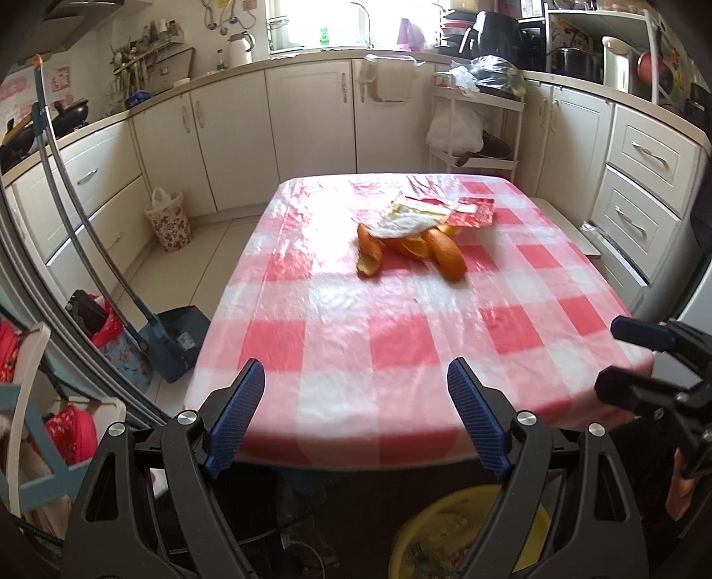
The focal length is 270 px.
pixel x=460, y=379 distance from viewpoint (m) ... 0.101
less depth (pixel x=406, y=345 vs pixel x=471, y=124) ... pixel x=406, y=345
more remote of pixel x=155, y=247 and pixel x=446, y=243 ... pixel x=155, y=247
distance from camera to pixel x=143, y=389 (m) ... 0.598
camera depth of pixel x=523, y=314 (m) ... 0.241
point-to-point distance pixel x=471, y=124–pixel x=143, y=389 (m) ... 1.443
